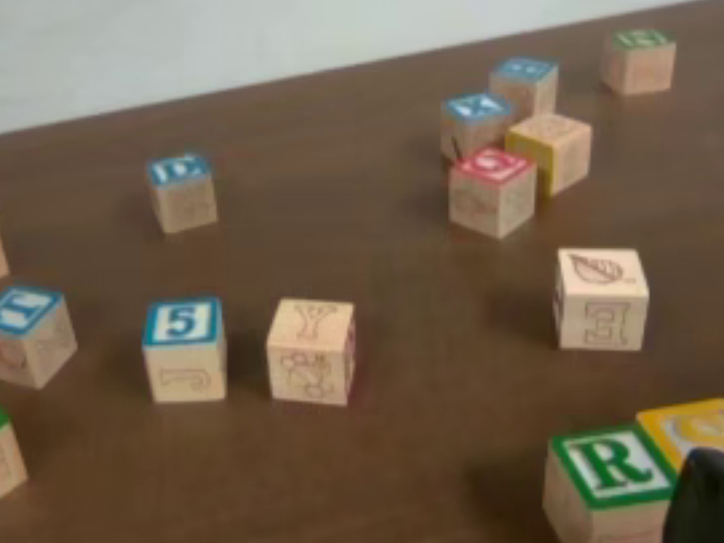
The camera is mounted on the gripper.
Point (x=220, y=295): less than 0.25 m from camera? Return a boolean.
False
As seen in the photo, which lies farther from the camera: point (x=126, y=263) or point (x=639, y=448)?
Point (x=126, y=263).
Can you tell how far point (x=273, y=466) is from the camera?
0.326 m.
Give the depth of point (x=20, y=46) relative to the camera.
0.547 m.
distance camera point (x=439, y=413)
0.348 m.
